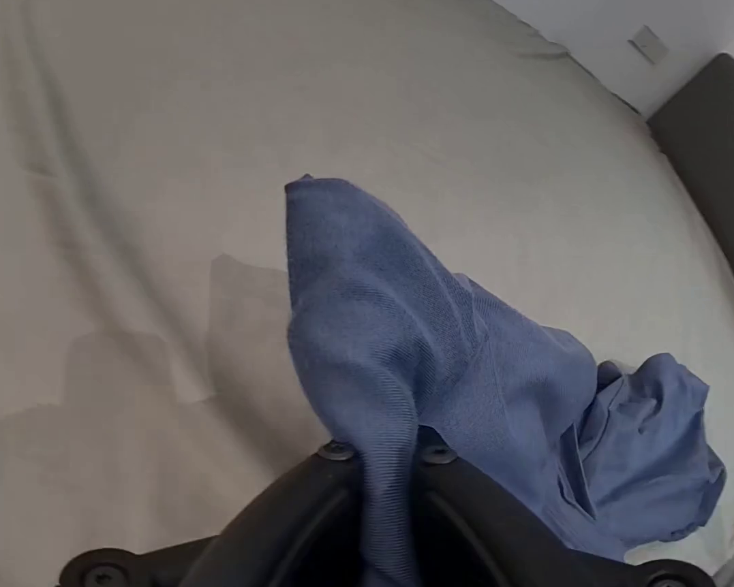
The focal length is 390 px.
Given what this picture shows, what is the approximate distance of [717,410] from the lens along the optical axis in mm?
427

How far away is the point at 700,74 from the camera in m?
0.97

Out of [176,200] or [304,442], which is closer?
[304,442]

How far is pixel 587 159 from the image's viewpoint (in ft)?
1.91

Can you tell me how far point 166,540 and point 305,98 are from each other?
0.33 metres

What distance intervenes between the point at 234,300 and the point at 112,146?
13.5 cm

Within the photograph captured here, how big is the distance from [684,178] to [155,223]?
1.56m

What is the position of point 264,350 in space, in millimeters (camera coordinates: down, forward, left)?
(31, 203, 55)

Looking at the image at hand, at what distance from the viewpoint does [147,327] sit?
17.8 cm

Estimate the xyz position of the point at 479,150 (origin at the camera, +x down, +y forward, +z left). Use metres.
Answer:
(-0.159, 0.402, -0.125)

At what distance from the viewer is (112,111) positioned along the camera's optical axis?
0.710 ft

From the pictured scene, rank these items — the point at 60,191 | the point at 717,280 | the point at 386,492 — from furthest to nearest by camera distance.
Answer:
the point at 717,280 > the point at 60,191 > the point at 386,492

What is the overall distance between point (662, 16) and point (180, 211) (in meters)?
1.63

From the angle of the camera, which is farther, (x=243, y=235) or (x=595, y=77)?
(x=595, y=77)

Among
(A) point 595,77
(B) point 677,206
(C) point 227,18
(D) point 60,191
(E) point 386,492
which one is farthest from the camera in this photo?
(A) point 595,77

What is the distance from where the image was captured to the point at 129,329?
17.3 cm

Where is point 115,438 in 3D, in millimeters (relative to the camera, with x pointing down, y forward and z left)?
(68, 148, 116)

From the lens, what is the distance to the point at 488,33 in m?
0.70

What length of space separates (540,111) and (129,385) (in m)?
0.69

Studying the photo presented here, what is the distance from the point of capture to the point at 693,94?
1.01 metres

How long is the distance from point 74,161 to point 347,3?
45.2 centimetres

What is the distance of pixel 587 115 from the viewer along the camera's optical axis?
2.428 feet

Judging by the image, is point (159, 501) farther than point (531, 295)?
No
